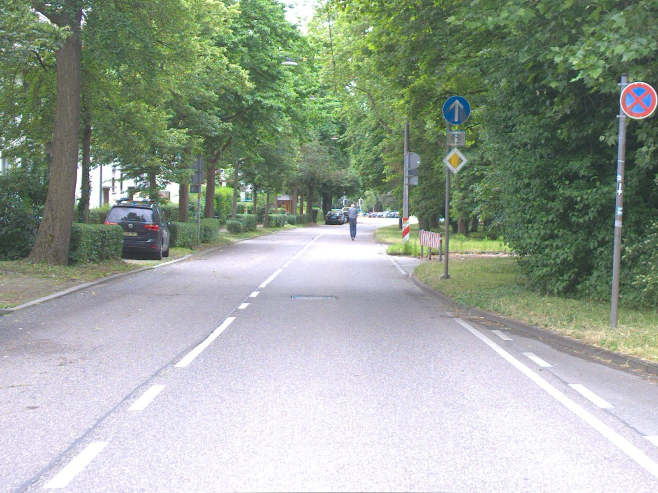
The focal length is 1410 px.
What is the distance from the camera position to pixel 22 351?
15.6 meters

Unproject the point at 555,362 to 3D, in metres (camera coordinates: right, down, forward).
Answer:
(2.43, 1.24, 15.14)

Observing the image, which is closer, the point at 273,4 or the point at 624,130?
the point at 624,130

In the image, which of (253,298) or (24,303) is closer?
(24,303)

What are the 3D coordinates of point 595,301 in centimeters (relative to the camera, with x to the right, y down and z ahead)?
(387, 80, 2047)

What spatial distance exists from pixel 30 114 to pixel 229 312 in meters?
11.2

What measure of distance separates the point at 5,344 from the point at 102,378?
12.8ft

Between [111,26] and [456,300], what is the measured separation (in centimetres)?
927

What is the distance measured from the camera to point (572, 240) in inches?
818

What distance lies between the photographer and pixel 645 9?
18.3 meters

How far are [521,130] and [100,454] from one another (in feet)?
51.5

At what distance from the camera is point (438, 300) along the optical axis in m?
25.5

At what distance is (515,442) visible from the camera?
9682 millimetres

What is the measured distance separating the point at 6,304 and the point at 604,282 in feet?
30.6

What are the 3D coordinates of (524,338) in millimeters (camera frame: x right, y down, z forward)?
(2491, 1168, 17950)

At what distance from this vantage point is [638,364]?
1444 cm

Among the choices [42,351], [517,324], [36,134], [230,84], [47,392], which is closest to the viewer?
[47,392]

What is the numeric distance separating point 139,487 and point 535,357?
8.28m

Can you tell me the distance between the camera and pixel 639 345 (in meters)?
15.2

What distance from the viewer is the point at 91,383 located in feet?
41.6

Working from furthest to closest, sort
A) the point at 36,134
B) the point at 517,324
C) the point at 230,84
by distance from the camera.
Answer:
the point at 230,84
the point at 36,134
the point at 517,324

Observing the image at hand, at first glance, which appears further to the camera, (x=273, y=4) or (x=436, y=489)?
(x=273, y=4)

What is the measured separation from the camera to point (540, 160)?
2191 centimetres
